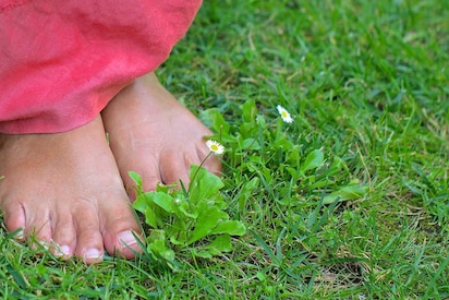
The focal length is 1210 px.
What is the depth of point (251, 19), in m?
1.096
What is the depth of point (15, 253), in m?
0.842
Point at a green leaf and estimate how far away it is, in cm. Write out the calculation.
Position in the image: (347, 193)
Edges: (324, 200), (367, 188)
Size in the image = sqrt((367 - 324)^2 + (200 - 188)^2) = 45 px
Actual size: about 3.4 cm
Depth = focal length * actual size / size in the image = 1210 * 3.4 / 45 = 91.4 cm
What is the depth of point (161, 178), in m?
0.913
